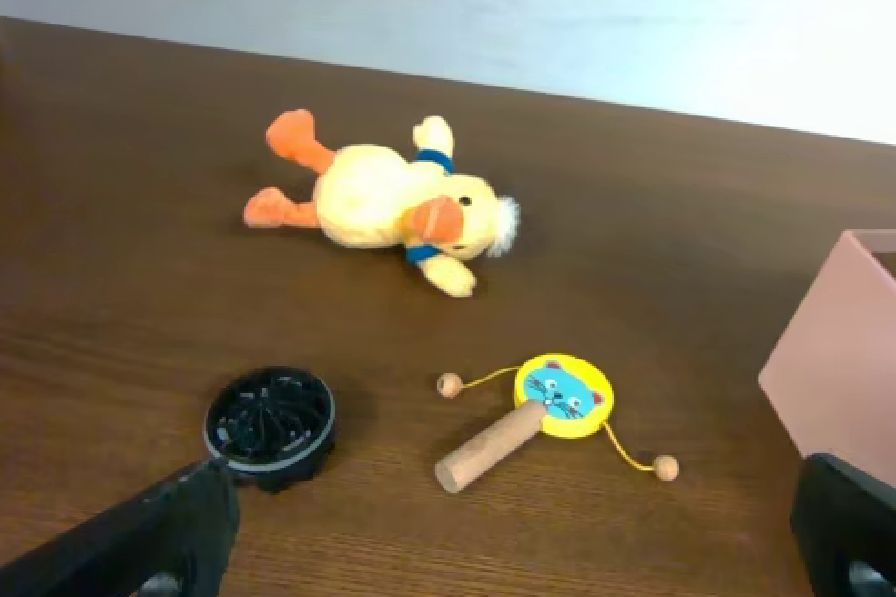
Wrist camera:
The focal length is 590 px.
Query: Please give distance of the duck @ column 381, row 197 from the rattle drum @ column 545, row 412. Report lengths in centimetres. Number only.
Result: 15.3
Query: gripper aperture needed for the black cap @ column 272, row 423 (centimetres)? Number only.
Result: 5.3
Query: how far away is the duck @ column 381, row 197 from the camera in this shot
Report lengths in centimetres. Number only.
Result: 33.6
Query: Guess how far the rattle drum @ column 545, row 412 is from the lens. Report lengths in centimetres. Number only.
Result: 27.8
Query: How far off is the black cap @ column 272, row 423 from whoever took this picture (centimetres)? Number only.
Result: 24.2
